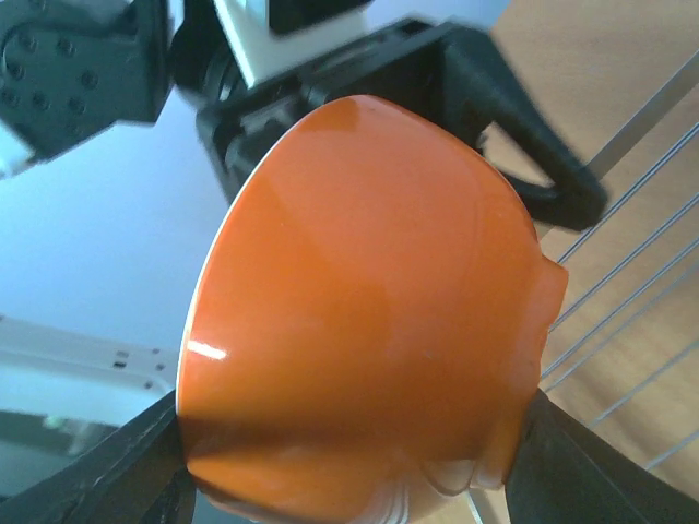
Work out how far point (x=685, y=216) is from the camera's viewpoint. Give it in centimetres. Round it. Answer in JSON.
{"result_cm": 27}
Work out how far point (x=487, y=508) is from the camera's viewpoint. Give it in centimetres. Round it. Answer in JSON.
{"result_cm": 28}
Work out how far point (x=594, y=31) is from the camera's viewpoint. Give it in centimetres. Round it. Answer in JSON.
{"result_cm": 40}
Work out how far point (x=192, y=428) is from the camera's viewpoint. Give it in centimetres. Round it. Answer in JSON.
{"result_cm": 8}
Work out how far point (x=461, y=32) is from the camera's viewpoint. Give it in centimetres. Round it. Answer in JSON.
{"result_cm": 15}
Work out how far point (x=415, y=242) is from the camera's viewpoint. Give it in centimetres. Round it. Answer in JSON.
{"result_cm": 8}
